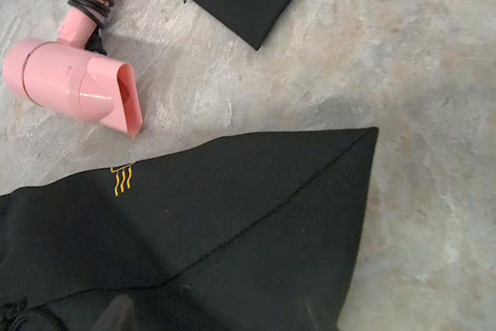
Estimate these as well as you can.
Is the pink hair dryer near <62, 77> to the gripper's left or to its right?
left

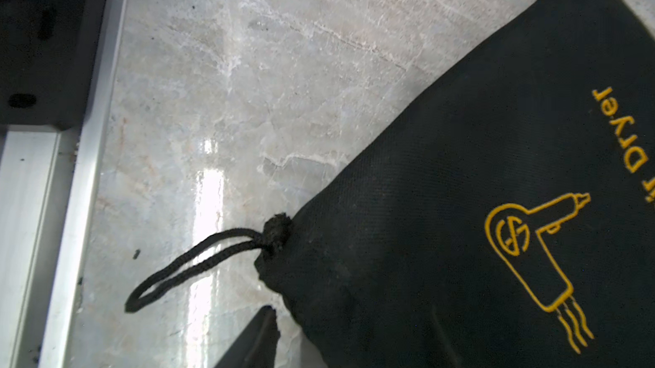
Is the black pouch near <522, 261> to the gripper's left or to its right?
right

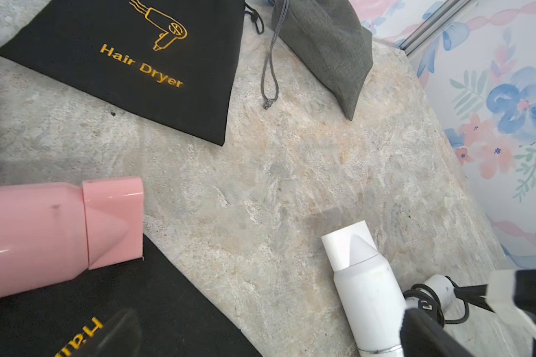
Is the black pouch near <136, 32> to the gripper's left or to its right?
left

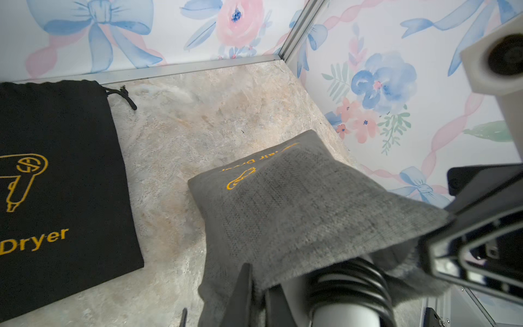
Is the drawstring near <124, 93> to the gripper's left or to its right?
left

